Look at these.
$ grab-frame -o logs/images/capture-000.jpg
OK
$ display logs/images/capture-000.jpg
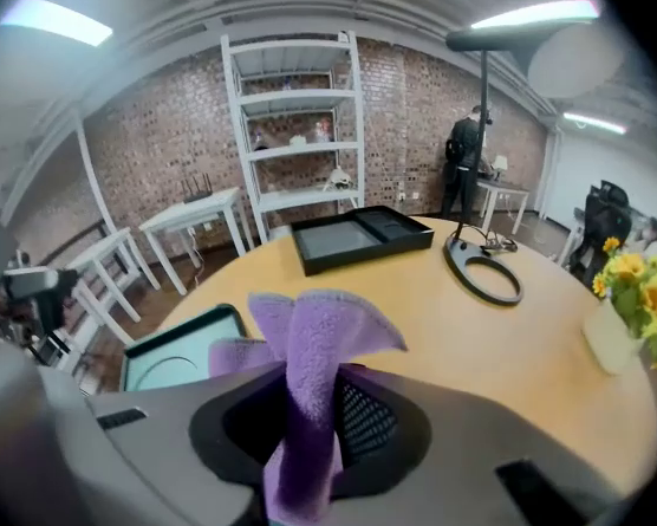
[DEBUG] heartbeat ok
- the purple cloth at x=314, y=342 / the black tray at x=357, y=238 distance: 37.7 centimetres
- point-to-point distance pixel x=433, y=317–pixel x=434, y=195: 284.5 centimetres
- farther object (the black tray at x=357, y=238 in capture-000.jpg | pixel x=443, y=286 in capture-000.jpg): the black tray at x=357, y=238 in capture-000.jpg
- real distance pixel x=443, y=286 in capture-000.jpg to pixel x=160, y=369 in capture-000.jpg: 40.1 centimetres
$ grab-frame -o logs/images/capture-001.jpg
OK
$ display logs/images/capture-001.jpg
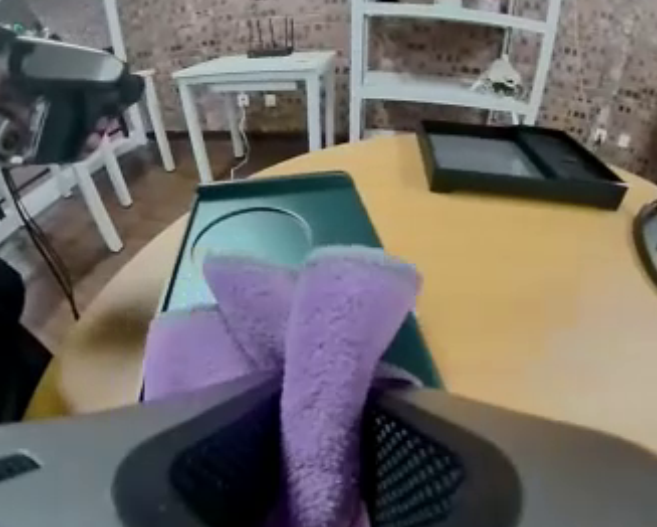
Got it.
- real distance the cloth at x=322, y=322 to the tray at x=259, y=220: 15.1 centimetres
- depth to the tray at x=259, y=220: 22.5 centimetres
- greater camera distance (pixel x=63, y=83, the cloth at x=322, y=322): pixel x=63, y=83
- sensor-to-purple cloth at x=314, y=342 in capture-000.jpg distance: 8.4 centimetres
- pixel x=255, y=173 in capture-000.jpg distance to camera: 182.4 centimetres
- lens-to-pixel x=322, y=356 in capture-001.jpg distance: 8.9 centimetres
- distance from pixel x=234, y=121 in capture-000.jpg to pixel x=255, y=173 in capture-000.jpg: 79.1 centimetres
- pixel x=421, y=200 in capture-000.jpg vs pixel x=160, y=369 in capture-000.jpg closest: pixel x=160, y=369 in capture-000.jpg
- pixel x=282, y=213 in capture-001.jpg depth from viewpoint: 23.1 centimetres
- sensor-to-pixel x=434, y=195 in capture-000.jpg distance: 243.5 centimetres
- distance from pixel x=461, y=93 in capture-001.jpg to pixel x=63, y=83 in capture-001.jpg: 168.9 centimetres
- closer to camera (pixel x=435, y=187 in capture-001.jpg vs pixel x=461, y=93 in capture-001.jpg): pixel x=435, y=187 in capture-001.jpg
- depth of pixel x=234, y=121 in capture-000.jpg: 104.4 centimetres
